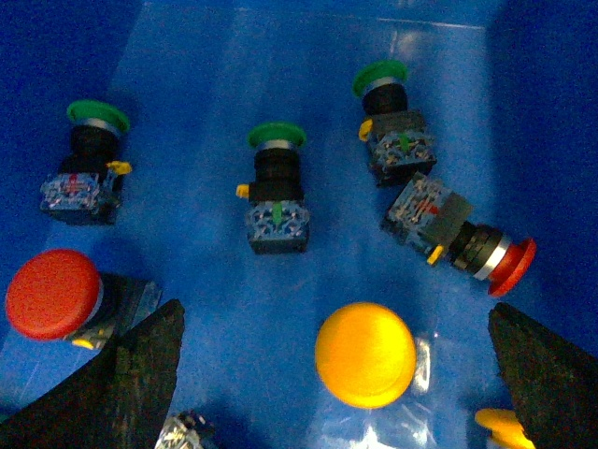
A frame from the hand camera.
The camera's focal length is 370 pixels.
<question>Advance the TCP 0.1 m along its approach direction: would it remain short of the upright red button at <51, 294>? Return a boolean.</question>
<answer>False</answer>
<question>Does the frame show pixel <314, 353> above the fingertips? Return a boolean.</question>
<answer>False</answer>
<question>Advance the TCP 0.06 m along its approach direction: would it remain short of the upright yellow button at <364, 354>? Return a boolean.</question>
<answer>False</answer>
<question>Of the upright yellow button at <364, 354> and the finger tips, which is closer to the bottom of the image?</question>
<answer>The upright yellow button at <364, 354></answer>
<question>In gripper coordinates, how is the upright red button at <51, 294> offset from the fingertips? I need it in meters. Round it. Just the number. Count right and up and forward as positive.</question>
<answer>-0.11, -0.03, 0.05</answer>
